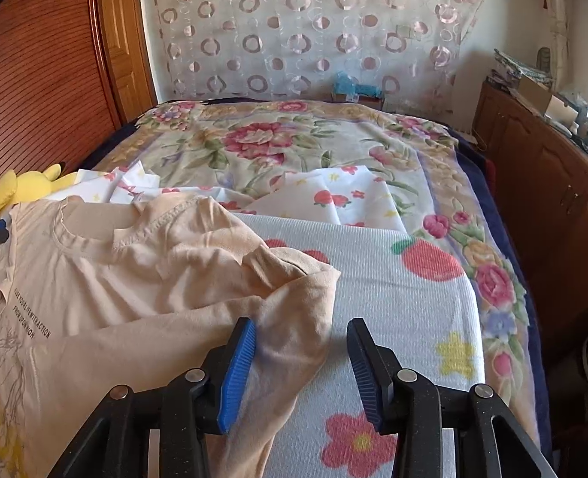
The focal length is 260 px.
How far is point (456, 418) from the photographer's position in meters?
0.06

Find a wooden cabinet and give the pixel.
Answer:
(560, 208)

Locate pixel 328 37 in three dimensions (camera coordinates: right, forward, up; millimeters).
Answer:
(200, 1285, 1253)

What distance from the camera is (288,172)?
62.6 cm

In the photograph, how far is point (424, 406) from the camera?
0.186ft

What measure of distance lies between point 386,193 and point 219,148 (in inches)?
19.74

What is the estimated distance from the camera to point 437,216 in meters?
0.53

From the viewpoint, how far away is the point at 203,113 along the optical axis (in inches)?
39.54

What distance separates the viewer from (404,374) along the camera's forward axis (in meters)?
0.07

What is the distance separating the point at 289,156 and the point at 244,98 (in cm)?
67.4

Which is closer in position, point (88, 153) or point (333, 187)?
point (333, 187)

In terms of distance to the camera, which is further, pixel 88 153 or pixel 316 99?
pixel 316 99

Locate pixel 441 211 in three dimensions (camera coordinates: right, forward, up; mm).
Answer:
(336, 544, 68)

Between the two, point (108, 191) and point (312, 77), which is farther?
point (312, 77)

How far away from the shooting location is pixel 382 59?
4.294 feet

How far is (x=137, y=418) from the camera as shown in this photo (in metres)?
0.06

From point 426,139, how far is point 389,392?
3.153 feet

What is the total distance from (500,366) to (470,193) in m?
0.48
